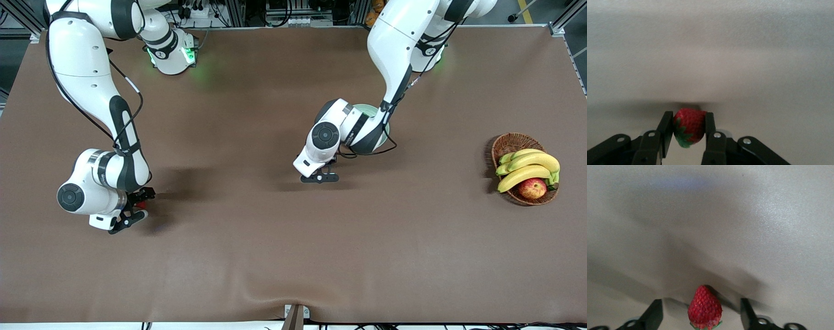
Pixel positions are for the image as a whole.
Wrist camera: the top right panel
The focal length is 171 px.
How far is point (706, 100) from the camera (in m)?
0.168
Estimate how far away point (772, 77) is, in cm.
16.2
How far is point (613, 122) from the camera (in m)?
0.175
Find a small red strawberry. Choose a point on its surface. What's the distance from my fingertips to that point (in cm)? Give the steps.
Where the fingertips would meet: pixel (688, 128), depth ≈ 16.4 cm
Small red strawberry: pixel (688, 127), depth ≈ 13.9 cm
Forward = object depth - fingertip depth = 13.9 - 16.4 = -2.5 cm
Right of the fingertips ≈ 0.2 cm
Down from the fingertips ≈ -1.0 cm
Total distance = sqrt(forward^2 + right^2 + down^2) = sqrt((-2.5)^2 + 0.2^2 + (-1.0)^2) = 2.7 cm
